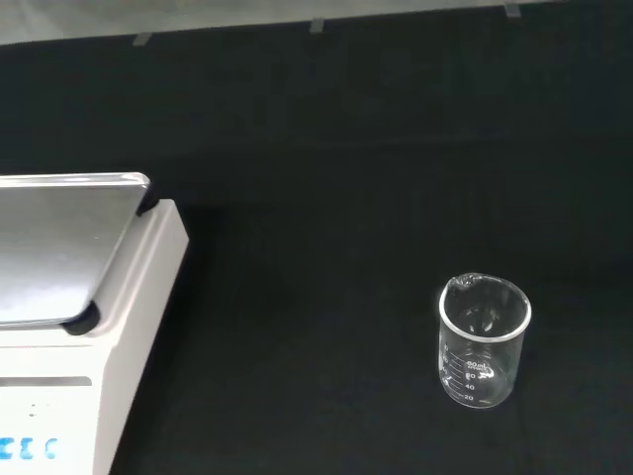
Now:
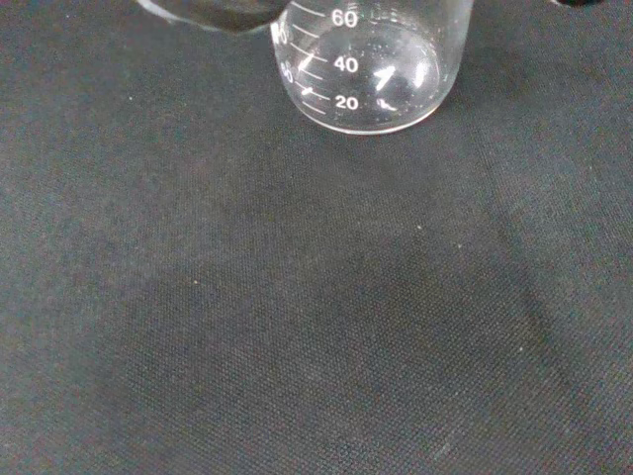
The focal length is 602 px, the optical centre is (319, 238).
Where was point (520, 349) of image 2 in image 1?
out of view
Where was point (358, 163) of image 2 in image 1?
[473, 414]
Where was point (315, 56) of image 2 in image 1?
[461, 370]
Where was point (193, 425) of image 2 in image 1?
out of view
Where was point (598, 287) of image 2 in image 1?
out of view
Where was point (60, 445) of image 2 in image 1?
out of view
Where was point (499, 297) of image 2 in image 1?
out of view
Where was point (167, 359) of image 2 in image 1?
out of view
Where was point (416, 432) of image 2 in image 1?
out of view
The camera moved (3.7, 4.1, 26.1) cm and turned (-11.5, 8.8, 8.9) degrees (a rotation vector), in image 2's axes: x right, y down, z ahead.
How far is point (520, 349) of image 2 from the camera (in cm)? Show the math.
In image 1: out of view, so can't triangulate
Estimated depth ≈ 13.0 cm
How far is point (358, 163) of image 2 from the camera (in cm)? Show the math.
In image 1: (473, 414)
Lens distortion: small
With the camera's turn undone = (473, 414) rotated by (11.5, -8.8, -8.9) degrees = (389, 269)
Parallax in y = 269 - 163 = 106 px
Pixels from centre = 269 - 238 = 31 px
Depth = (focal length · move down - pixels from centre · move ahead) / parallax = (602 · 4.1 - 31 · 26.1) / 106 = (2468.2 - 809.1) / 106 = 1659.1 / 106 = 15.7 cm
